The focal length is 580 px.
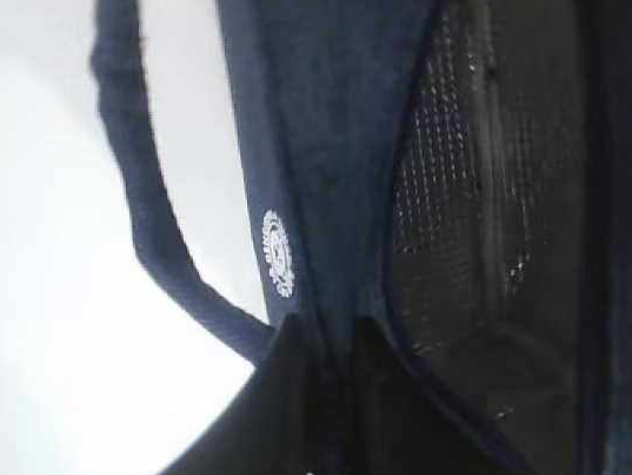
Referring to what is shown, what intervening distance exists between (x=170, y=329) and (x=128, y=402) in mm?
52

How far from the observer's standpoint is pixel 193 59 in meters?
0.30

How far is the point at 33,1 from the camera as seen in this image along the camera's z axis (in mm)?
299

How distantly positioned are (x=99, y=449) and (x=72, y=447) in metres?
0.02

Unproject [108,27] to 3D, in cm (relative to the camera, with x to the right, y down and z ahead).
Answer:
(-10.8, -10.9, 29.9)

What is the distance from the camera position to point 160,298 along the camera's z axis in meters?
0.33

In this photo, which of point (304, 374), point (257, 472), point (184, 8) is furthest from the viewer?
point (184, 8)

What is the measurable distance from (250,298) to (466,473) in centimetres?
26.5

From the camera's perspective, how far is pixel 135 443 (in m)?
0.35

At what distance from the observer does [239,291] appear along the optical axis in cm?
32.8

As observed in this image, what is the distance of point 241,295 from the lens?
32.8 centimetres

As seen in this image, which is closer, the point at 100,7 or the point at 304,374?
the point at 304,374

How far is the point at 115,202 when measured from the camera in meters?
0.32

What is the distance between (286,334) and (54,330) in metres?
0.27

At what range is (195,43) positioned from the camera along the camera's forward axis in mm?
300

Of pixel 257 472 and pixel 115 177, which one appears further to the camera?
pixel 115 177

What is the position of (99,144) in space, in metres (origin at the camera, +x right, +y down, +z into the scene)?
(-0.117, -0.050, 0.313)
